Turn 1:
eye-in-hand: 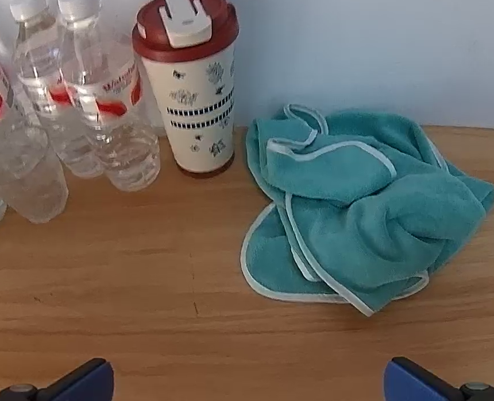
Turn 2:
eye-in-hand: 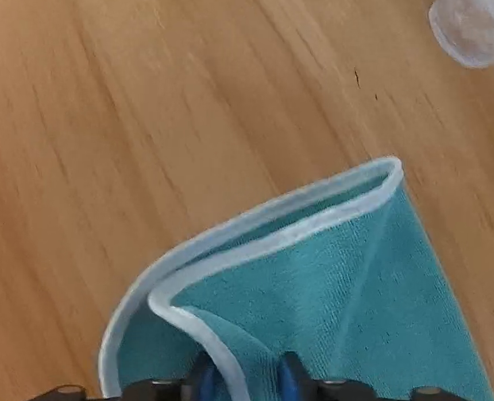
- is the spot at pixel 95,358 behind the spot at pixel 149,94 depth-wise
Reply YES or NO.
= NO.
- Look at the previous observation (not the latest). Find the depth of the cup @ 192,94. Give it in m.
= 0.333
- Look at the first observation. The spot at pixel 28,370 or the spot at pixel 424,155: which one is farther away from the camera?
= spot at pixel 424,155
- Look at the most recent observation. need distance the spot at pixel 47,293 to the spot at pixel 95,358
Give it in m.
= 0.033
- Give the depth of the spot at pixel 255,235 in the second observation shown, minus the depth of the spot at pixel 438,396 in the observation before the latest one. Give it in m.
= 0.083
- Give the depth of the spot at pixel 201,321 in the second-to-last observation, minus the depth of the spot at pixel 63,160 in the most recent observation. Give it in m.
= 0.175
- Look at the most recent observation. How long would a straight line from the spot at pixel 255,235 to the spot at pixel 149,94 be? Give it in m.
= 0.083
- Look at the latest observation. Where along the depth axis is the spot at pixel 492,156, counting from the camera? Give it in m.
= 0.259
